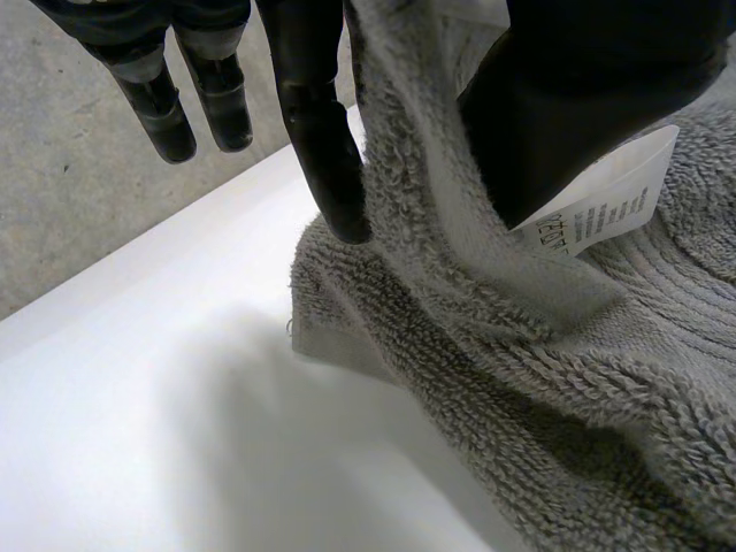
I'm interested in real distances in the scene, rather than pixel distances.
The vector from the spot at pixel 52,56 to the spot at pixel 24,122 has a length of 7.3 centimetres.
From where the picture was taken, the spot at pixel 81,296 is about 43.1 centimetres away.
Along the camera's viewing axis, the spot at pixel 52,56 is 45.7 centimetres out.
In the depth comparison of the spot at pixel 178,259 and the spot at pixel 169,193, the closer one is the spot at pixel 178,259.
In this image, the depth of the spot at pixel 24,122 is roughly 45.4 centimetres.
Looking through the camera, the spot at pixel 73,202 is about 49.4 centimetres away.
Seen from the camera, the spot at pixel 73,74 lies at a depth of 47.1 centimetres.
